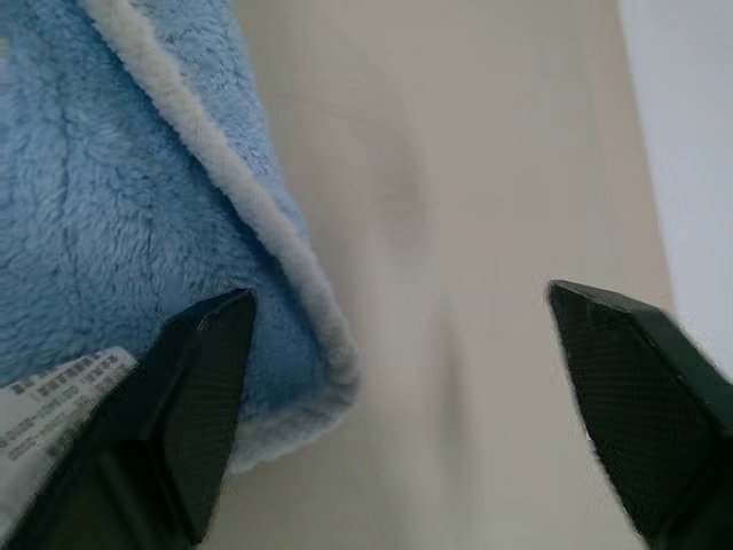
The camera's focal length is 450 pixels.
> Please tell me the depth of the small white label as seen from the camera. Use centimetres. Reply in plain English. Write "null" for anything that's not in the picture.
Its depth is about 6.7 centimeters.
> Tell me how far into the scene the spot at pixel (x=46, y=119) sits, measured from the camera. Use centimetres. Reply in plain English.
The depth is 7.8 centimeters.
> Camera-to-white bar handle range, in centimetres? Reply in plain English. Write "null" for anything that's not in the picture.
null
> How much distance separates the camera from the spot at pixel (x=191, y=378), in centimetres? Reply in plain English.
Roughly 6.6 centimeters.
